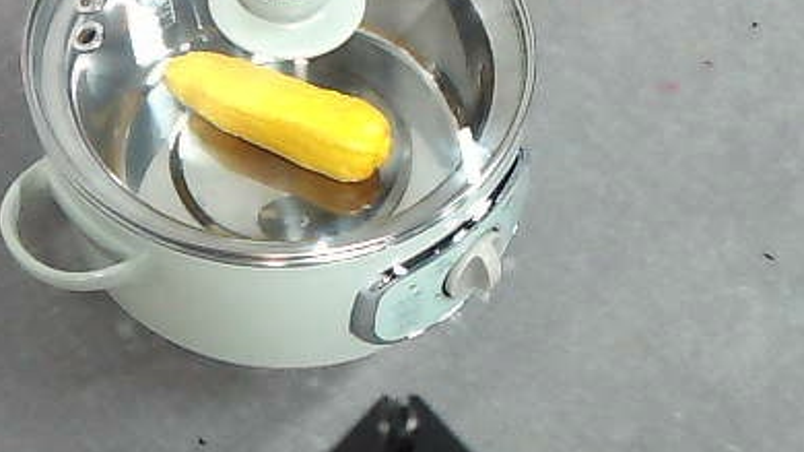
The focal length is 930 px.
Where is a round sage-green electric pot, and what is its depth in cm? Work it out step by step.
Location: (264, 306)
Opposite edges: (21, 77), (521, 148)
Span in the image = sqrt((521 - 21)^2 + (148 - 77)^2) = 505 px
Real span ≈ 23.1 cm
Depth = focal length * real span / span in the image = 930 * 23.1 / 505 = 42.5 cm
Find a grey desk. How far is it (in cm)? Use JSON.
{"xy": [755, 52], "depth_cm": 63.8}
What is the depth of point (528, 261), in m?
0.551
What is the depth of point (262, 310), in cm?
42.4
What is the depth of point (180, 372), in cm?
50.9
